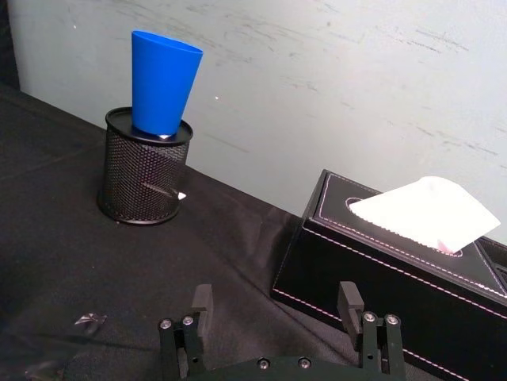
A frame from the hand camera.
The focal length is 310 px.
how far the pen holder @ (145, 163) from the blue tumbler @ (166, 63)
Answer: Roughly 0.09 metres in a straight line.
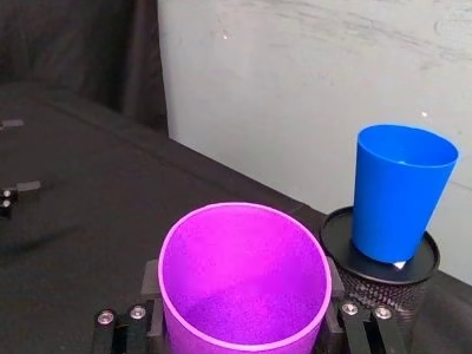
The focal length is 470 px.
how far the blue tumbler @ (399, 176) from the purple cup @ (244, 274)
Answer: Roughly 0.16 metres in a straight line.
